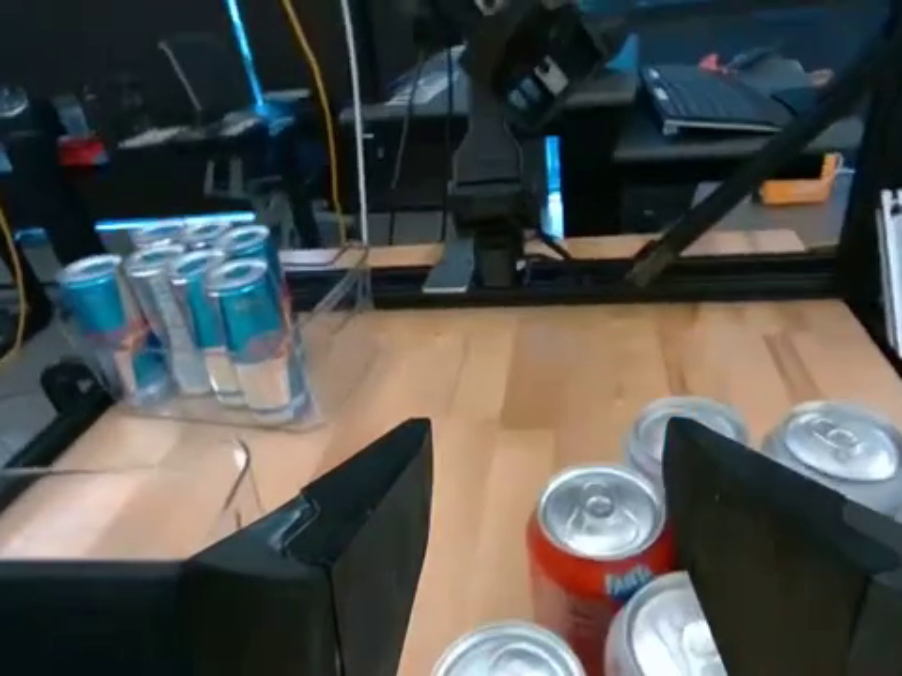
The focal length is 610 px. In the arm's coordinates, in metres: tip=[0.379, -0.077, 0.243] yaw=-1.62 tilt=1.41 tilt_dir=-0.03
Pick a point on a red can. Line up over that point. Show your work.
Red can: pixel (596, 536)
Where the gripper would land: below the picture
Error right in the picture ≈ 0.026 m
Error up in the picture ≈ 0.094 m
Picture right, in the arm's axes = (cos(yaw), sin(yaw)) = (cos(-1.62), sin(-1.62)) = (-0.049, -0.999)
Picture up, in the arm's axes = (-sin(yaw), cos(yaw)) = (0.999, -0.049)
Move = error right × picture right + error up × picture up = 0.026 × (-0.049, -0.999) + 0.094 × (0.999, -0.049) = (0.093, -0.031) m
New position = tip + move = (0.379, -0.077) + (0.093, -0.031) = (0.472, -0.108) m
Distance to move = √(0.093² + (-0.031)²) = 0.098 m
Already lined up (within 0.02 m)? 0.098 ≥ 0.02, so no
